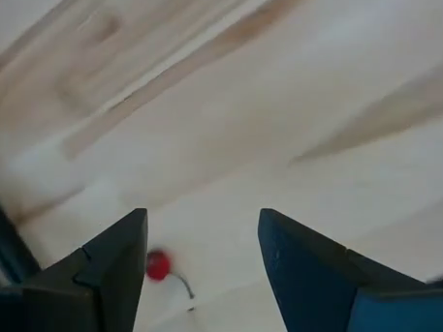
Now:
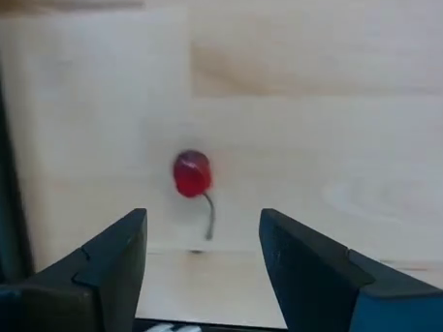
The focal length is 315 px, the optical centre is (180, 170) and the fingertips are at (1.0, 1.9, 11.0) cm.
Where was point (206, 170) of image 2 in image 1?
[163, 262]
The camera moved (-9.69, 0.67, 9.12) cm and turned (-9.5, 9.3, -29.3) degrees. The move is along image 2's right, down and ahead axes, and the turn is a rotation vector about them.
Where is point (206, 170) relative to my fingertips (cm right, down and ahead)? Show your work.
In image 1: (163, 262)
Lens distortion: small
Without the rotation = (163, 262) rotated by (9.5, -9.3, 29.3) degrees = (84, 179)
Parallax in x = 84 - 206 = -122 px
Pixels from centre = 84 - 180 = -96 px
Depth = (focal length * move right - pixels from centre * move ahead) / parallax = (315 * (-9.69) - (-96) * 9.12) / (-122) = (-3052.35 - (-875.52)) / (-122) = -2176.83 / (-122) = 17.8 cm
Right of the camera = (x - centre x) * depth / focal length = (206 - 180) * 17.8 / 315 = 1.5 cm
Down from the camera = (y - centre y) * depth / focal length = (170 - 170) * 17.8 / 315 = 0.0 cm
Offset = (right, down, depth) - fingertips = (1.5, 0.0, 17.8) - (1.0, 1.9, 11.0) = (0.5, -1.9, 6.8) cm
Would closing now pinch that exact spot? no
